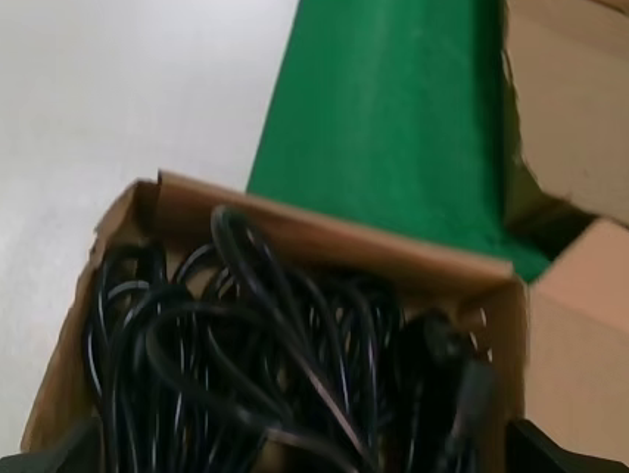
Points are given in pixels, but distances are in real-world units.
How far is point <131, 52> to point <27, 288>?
About 15.5 centimetres.

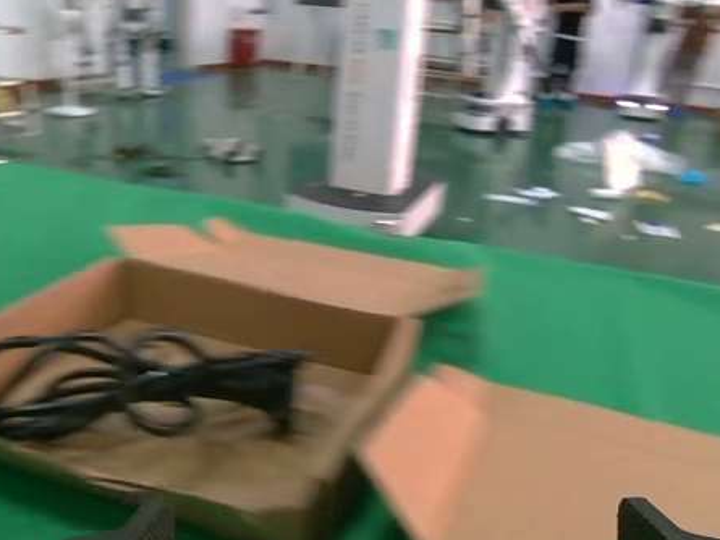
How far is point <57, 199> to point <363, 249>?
About 40.6 centimetres.

